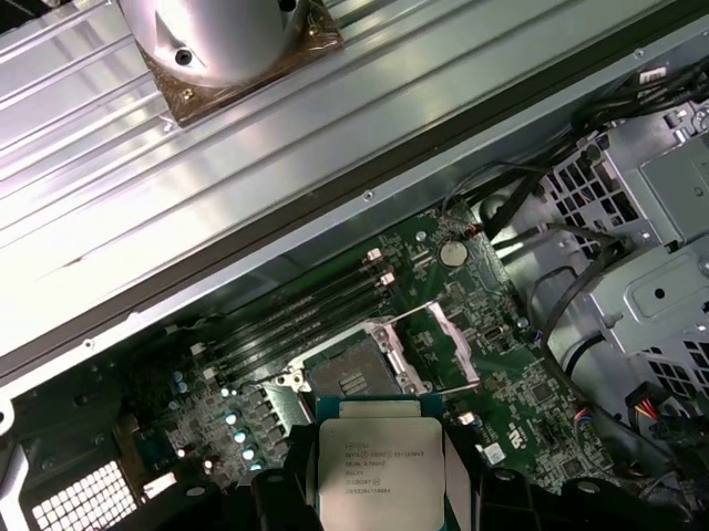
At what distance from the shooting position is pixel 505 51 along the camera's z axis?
1.222ft

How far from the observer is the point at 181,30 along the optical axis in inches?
12.38

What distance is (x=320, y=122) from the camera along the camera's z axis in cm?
37.4

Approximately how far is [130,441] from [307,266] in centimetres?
18.0

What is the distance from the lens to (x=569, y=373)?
32.8cm

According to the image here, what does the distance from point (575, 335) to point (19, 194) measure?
482mm

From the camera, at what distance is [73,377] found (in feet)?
0.818

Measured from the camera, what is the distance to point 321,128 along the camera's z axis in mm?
374

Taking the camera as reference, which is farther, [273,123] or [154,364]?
[273,123]

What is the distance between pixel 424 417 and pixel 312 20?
0.347 metres

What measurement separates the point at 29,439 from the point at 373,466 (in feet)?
0.578

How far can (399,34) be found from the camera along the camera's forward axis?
0.378 meters

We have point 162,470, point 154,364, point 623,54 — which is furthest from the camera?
point 154,364

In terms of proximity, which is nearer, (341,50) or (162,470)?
(162,470)

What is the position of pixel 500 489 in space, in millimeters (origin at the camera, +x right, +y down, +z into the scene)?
(34, 51, 101)

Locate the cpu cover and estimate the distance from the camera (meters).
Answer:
(460, 346), 0.277 meters

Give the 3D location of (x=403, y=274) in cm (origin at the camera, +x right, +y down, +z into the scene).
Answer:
(3.8, 0.3, 33.7)

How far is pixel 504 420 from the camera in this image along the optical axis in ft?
1.067
